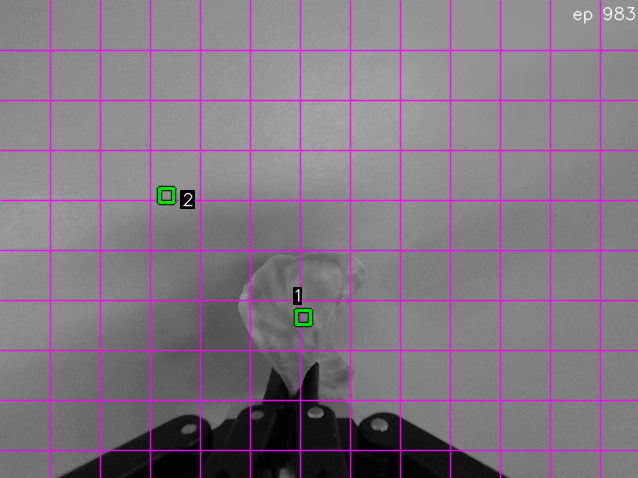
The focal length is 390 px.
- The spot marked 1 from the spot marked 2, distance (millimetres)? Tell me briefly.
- ~142 mm
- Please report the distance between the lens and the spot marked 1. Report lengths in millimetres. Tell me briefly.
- Approximately 162 mm.
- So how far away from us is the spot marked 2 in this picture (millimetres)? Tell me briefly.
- 250 mm, roughly.
